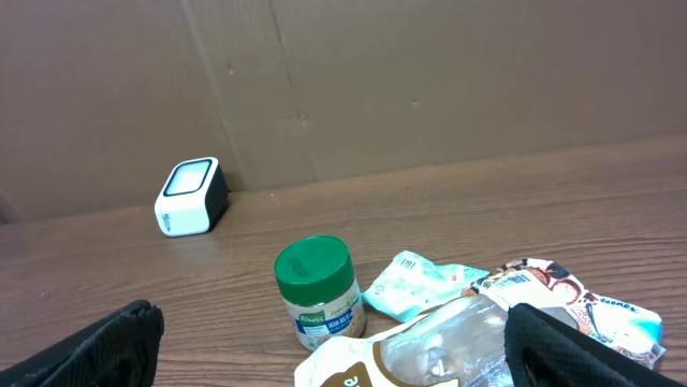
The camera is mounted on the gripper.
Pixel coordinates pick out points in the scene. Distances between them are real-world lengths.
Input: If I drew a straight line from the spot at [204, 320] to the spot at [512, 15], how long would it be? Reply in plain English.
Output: About 22.4 in.
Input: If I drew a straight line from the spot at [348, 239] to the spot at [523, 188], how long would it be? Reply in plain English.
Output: About 10.0 in.
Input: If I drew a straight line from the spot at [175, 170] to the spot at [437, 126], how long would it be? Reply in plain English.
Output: About 18.0 in.
